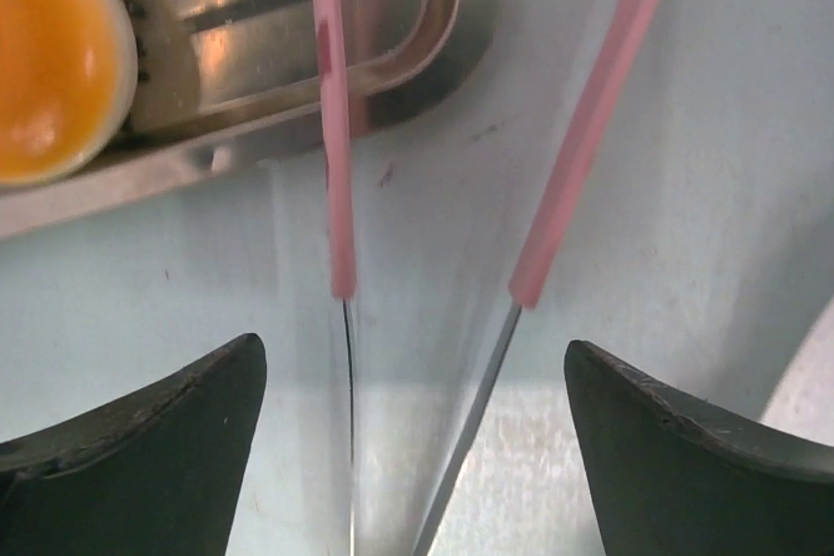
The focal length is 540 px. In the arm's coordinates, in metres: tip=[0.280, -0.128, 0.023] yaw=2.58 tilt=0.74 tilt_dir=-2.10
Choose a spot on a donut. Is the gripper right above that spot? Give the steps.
Donut: at (10, 60)
Going straight down, the gripper lands at: (411, 339)
Gap right in the image ≈ -0.093 m
Gap up in the image ≈ 0.074 m
Image right, in the arm's axes = (cos(yaw), sin(yaw)) = (cos(2.58), sin(2.58)) = (-0.846, 0.533)
Image up, in the arm's axes = (-sin(yaw), cos(yaw)) = (-0.533, -0.846)
Move = gap right * image right + gap up * image up = -0.093 * (-0.846, 0.533) + 0.074 * (-0.533, -0.846) = (0.039, -0.112) m
Goal = tip + move = (0.280, -0.128) + (0.039, -0.112) = (0.319, -0.240) m
Length of the move = sqrt(0.039^2 + (-0.112)^2) = 0.119 m
Lined up (within 0.02 m)? 0.119 >= 0.02, so no
